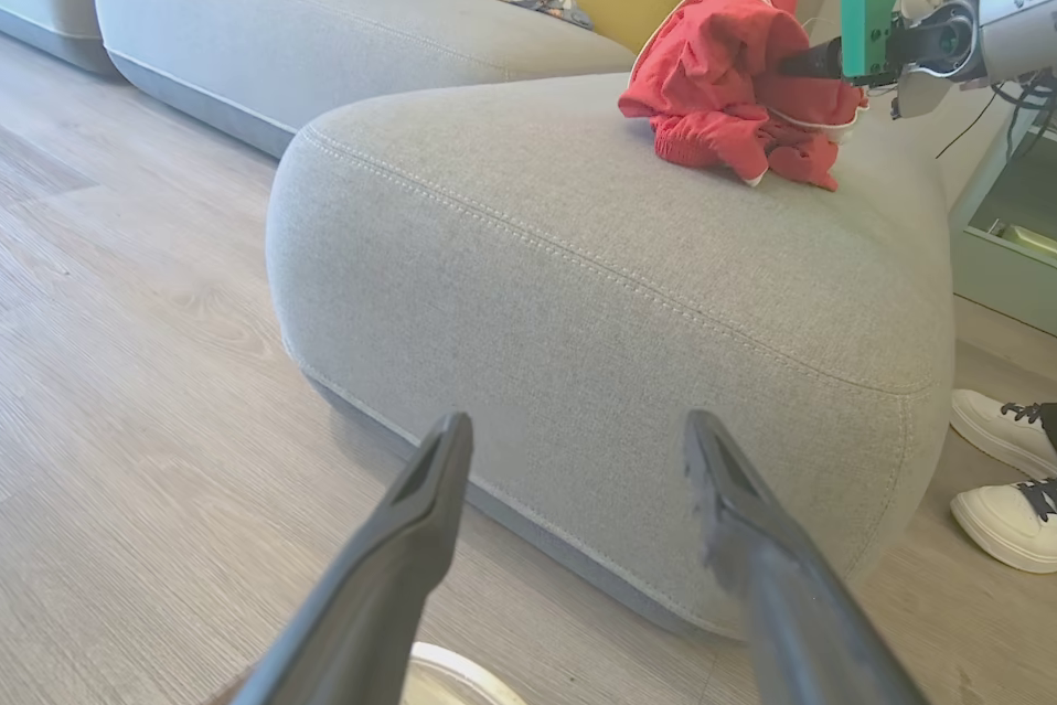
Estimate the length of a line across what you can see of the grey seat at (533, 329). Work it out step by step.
Real size ≈ 54.0 cm
Edges: (270, 285), (949, 399)
Size in the image = √((949 - 270)² + (399 - 285)²) = 689 px
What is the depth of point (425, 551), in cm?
8.3
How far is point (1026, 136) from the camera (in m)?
1.228
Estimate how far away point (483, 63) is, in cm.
77.2
